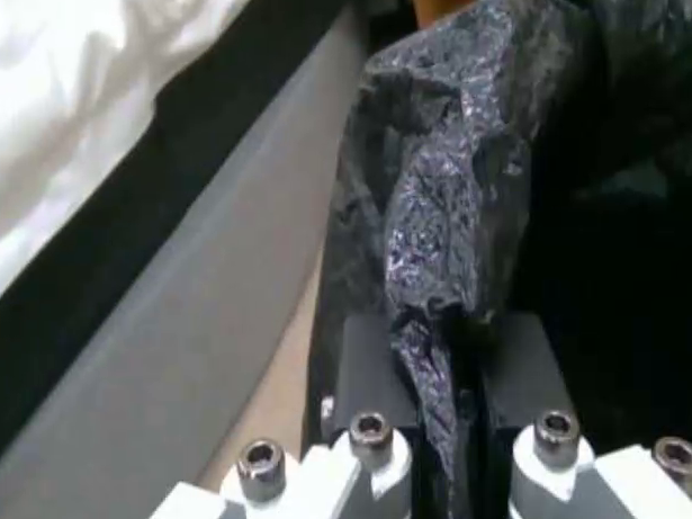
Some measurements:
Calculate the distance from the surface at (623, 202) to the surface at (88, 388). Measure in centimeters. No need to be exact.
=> ~48 cm
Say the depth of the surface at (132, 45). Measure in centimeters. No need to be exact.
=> ~53 cm
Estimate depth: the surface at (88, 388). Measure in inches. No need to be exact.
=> ~20 in
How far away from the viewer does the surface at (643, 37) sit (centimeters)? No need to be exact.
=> ~15 cm
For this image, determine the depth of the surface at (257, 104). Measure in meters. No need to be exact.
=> ~0.79 m
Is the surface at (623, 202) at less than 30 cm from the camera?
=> yes
